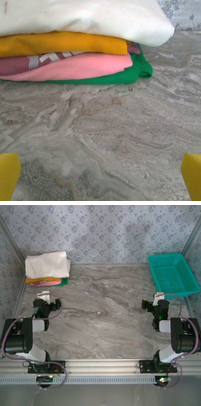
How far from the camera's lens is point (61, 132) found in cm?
20.0

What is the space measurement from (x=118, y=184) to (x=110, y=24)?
0.189 metres

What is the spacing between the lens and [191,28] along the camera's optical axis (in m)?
0.412

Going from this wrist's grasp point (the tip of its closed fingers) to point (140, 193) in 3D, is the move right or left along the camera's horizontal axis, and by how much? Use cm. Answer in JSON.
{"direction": "right", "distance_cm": 3.8}

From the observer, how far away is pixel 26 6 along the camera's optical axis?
205 millimetres

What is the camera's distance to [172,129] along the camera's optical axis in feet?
0.660

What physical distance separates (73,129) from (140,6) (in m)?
0.189

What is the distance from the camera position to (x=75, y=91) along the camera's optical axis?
0.246 meters

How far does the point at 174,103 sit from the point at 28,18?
0.730ft

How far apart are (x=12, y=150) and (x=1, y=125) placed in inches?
1.67

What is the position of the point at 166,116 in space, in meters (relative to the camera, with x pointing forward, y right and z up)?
(0.215, 0.086, -0.021)

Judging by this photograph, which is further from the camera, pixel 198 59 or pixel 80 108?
pixel 198 59

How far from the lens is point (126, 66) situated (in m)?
0.226

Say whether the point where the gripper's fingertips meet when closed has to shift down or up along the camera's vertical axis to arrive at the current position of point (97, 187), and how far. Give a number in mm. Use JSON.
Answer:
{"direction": "down", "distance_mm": 49}

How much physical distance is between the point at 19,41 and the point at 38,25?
1.32 inches

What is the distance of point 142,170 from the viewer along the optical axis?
169 millimetres

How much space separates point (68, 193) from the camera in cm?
15.4

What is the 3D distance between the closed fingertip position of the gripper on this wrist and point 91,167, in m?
0.086

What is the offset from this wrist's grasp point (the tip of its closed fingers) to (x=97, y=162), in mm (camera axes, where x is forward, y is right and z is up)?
(81, -3, -31)

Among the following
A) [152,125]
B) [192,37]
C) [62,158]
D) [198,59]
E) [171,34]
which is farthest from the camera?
[192,37]

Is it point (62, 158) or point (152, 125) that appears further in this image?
point (152, 125)

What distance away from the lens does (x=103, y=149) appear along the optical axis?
18.5 centimetres

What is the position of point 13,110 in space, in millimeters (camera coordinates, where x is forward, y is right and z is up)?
(222, -120, -14)

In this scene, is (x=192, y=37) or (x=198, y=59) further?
(x=192, y=37)

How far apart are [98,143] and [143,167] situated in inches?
2.17

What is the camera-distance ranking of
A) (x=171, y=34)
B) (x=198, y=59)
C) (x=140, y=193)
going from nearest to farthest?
1. (x=140, y=193)
2. (x=171, y=34)
3. (x=198, y=59)

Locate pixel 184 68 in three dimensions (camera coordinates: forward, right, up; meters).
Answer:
(0.284, 0.144, 0.055)
